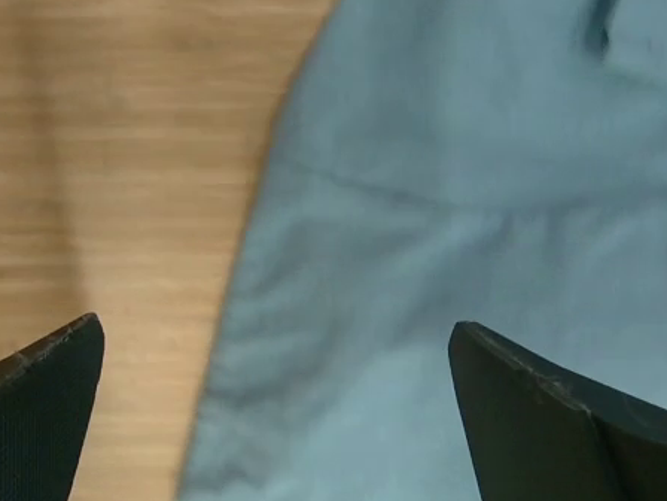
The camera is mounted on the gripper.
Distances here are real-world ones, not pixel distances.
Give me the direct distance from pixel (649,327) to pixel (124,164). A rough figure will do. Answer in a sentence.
The straight-line distance between pixel (649,327) and pixel (124,164) is 231 millimetres.
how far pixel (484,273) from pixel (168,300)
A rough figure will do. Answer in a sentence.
The vector from pixel (484,273) to pixel (168,300) has a length of 132 millimetres.
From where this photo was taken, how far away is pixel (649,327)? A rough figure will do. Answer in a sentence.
Looking through the camera, pixel (649,327) is about 259 millimetres away.
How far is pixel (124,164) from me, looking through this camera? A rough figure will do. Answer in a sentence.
By my estimate, pixel (124,164) is 225 millimetres from the camera.
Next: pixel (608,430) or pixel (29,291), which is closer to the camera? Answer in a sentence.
Of pixel (608,430) and pixel (29,291), nearest the camera position is pixel (608,430).
